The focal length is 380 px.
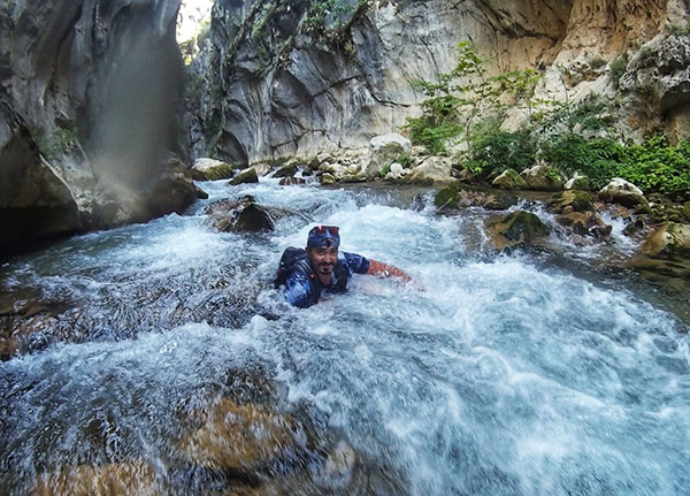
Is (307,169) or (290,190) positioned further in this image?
(307,169)

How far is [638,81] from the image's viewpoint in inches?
360

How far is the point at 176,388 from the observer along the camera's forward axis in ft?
7.72

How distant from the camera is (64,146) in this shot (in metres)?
6.38

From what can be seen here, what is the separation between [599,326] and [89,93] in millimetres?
8840

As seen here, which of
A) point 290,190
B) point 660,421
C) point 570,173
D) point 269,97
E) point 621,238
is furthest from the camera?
point 269,97

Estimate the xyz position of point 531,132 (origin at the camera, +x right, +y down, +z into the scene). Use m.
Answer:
(5.14, -3.16, 10.44)

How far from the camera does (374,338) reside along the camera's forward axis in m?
3.06

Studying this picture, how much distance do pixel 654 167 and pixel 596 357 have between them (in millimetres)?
7212

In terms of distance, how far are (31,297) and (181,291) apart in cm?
136

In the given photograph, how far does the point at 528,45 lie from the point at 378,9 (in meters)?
7.03

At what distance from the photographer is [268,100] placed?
80.2 ft

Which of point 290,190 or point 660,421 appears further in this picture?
point 290,190

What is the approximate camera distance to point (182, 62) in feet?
34.5

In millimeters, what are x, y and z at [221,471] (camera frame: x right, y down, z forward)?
(-578, 1044, 1776)

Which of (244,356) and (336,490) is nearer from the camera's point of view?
(336,490)

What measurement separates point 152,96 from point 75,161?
2917 mm

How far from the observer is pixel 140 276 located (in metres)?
4.29

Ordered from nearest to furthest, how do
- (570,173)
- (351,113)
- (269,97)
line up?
(570,173) → (351,113) → (269,97)

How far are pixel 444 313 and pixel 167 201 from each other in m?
6.76

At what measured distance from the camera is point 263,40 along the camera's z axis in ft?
79.2

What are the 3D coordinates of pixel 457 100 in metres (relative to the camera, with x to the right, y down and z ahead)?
(4.19, -5.50, 14.20)

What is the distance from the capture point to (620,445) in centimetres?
208
